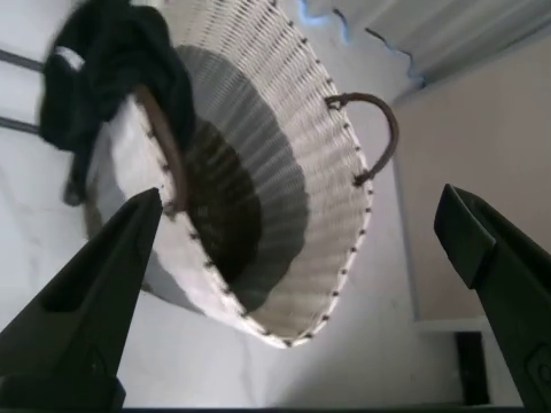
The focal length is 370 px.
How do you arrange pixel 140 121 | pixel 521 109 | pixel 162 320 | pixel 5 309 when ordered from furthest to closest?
1. pixel 521 109
2. pixel 162 320
3. pixel 5 309
4. pixel 140 121

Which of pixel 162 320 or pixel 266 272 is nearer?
pixel 266 272

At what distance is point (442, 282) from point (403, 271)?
0.123 m

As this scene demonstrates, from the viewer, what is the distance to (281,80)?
0.633m

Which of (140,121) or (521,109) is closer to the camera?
(140,121)

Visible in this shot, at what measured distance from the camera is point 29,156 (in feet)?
2.361

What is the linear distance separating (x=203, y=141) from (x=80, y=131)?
390 millimetres

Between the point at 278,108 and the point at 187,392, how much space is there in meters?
0.600

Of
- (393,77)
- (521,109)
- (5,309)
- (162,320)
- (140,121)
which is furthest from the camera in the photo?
(393,77)

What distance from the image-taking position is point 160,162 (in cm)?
35.8

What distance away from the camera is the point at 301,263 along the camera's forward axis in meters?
0.594

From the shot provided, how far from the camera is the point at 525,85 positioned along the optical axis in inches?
41.11

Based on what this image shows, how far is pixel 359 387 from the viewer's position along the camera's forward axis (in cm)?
101.3

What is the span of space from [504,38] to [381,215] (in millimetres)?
825

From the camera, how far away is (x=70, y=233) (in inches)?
28.53

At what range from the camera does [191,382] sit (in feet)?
2.548

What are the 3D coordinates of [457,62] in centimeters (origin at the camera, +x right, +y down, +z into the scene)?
(72.3, -57.4, 148.6)

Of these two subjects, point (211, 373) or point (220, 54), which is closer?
point (220, 54)

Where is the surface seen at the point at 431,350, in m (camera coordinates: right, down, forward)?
(0.500, 0.464, 1.203)

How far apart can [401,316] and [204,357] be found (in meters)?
0.651

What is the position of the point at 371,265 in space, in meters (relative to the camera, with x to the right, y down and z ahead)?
(0.291, 0.180, 1.147)

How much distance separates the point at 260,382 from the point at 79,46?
2.520ft

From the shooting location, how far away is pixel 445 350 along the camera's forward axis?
124.2cm
